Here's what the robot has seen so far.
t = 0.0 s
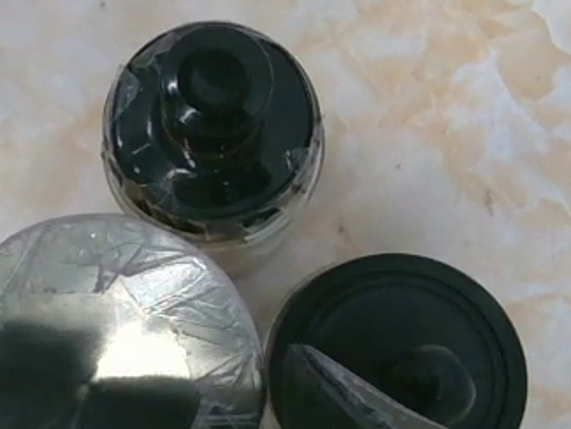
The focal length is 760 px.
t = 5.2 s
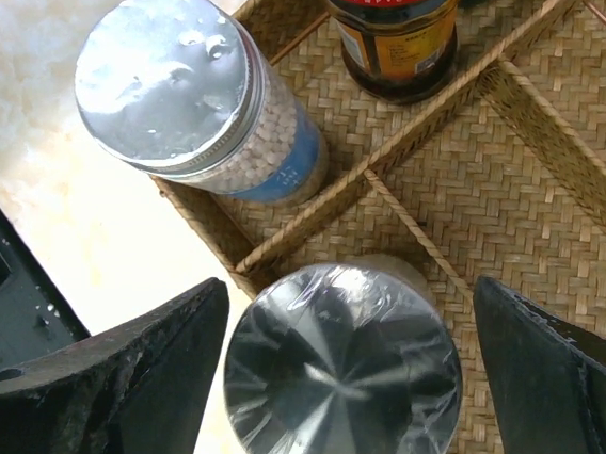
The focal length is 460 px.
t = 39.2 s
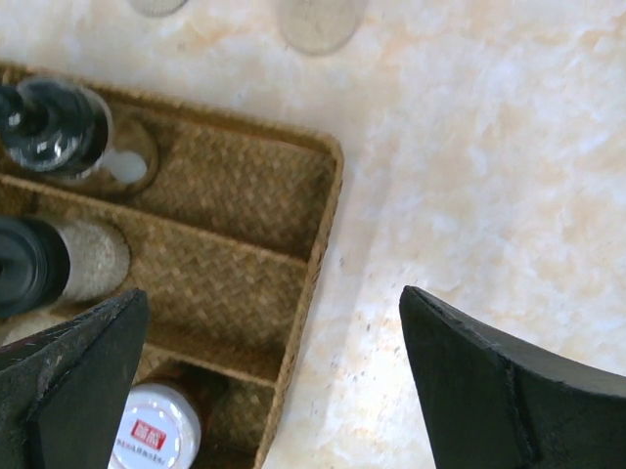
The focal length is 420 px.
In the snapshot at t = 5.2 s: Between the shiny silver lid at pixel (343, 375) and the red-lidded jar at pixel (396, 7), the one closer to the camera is the shiny silver lid.
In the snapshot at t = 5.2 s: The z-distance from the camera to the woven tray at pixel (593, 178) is 214 mm.
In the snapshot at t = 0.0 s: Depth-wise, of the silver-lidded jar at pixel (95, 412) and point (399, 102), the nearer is the silver-lidded jar at pixel (95, 412).
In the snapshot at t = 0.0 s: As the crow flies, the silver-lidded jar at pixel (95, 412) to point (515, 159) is 224 mm.
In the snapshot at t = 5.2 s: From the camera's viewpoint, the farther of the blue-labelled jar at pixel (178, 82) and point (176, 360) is the blue-labelled jar at pixel (178, 82).
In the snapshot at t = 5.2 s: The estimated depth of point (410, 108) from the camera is 278 mm.
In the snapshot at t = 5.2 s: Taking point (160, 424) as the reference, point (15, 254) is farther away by 236 mm.
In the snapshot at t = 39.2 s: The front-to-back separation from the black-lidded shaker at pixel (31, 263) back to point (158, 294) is 109 mm.
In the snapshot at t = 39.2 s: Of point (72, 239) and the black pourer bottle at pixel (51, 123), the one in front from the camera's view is the black pourer bottle at pixel (51, 123).
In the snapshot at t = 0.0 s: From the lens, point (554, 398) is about 306 mm away.
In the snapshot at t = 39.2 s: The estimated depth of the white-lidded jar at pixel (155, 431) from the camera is 247 mm.
